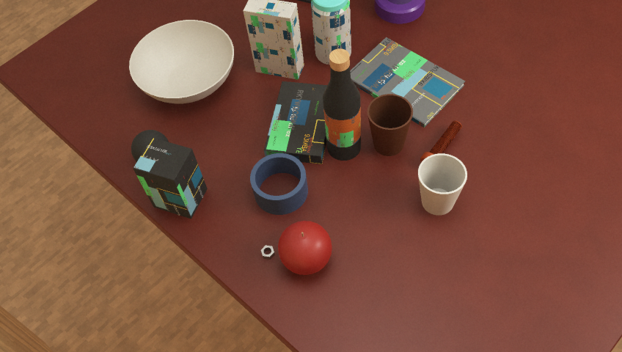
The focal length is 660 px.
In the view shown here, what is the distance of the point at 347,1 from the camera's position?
1.17 metres

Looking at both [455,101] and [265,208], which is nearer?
[265,208]

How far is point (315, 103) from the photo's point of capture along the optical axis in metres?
1.20

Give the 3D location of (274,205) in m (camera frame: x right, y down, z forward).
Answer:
(-0.059, 0.049, 1.084)

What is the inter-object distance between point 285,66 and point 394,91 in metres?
0.21

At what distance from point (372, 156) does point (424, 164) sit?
133 millimetres

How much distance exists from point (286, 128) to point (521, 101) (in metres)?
0.43

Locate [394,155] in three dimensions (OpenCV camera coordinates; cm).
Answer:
(14.7, -3.6, 115.8)

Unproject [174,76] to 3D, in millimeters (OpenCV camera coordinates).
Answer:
(-265, -193, 1291)

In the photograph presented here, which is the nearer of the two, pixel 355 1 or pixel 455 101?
pixel 455 101

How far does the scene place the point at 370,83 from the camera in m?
1.24

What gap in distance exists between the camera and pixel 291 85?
1.23 meters

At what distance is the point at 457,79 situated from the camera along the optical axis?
122.6cm

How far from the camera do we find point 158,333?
2.00 metres

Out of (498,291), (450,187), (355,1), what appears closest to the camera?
(498,291)

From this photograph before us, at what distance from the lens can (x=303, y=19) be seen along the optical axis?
1357 mm

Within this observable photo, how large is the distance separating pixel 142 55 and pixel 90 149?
20.9cm

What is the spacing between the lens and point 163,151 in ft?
3.44

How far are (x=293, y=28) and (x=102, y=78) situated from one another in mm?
410

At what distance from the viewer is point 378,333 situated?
0.99 meters

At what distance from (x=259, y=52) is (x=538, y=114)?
0.52 m

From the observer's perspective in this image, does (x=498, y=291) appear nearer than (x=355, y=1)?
Yes

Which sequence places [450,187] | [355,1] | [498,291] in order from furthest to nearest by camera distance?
[355,1]
[450,187]
[498,291]
